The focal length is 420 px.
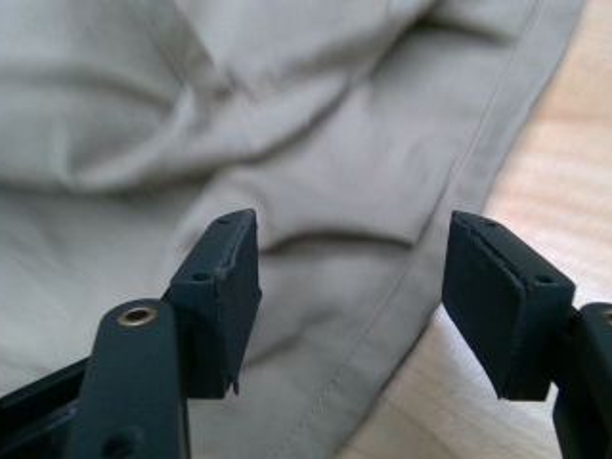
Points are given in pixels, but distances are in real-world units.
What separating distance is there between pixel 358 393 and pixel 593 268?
0.081 meters

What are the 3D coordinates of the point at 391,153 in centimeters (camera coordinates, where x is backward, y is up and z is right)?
(-12.5, 2.3, 2.6)

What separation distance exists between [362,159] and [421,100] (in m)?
0.036

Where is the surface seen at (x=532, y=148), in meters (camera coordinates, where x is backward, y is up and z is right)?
(-0.139, 0.028, 0.077)

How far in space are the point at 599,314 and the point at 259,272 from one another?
7.0cm

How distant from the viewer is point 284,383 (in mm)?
92

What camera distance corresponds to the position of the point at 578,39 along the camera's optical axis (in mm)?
162

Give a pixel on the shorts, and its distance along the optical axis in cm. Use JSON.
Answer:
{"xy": [104, 123], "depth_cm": 12.5}

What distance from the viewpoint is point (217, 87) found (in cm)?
13.7

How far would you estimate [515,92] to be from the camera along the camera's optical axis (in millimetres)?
141

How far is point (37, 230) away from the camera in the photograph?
0.112 metres

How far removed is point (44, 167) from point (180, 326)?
0.078 meters

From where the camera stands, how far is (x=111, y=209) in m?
0.117

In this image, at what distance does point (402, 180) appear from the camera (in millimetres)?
118

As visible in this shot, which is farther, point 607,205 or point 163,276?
point 607,205

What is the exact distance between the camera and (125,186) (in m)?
0.119

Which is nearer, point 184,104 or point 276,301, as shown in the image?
point 276,301

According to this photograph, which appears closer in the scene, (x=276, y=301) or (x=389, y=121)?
(x=276, y=301)
